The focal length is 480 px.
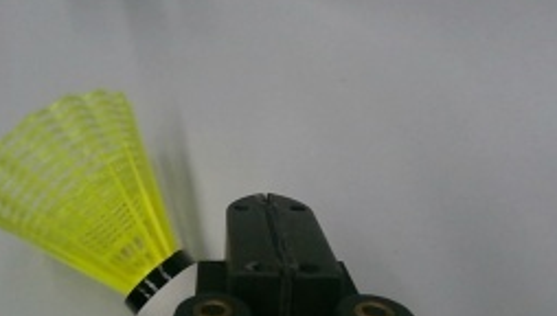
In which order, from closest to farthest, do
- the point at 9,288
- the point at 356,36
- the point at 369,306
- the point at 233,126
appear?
the point at 369,306, the point at 9,288, the point at 233,126, the point at 356,36

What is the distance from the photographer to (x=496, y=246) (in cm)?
17.0

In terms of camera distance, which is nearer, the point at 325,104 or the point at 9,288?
the point at 9,288

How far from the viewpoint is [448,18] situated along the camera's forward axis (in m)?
0.23

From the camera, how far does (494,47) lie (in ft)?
0.72

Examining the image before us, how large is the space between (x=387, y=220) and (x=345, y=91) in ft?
0.20

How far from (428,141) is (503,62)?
0.05 meters

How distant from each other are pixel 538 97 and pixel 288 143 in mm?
100

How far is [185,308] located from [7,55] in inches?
8.81

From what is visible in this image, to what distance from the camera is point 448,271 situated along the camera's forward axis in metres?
0.17

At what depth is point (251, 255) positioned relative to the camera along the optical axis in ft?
0.27

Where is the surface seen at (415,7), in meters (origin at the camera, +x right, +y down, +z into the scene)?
(0.062, -0.069, 0.237)

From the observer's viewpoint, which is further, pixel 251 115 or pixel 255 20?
pixel 255 20

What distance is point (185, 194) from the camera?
18.8cm

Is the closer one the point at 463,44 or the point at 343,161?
the point at 343,161

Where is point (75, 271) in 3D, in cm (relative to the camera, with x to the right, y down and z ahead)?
(-7.8, 4.3, 17.2)

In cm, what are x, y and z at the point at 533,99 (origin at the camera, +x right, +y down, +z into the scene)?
(9.9, -2.2, 20.4)

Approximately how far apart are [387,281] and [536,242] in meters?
0.05

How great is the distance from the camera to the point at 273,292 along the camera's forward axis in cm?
7.6

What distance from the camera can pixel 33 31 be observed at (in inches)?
9.69

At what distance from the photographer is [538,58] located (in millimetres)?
215

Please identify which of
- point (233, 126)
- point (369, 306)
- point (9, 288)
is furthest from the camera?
point (233, 126)
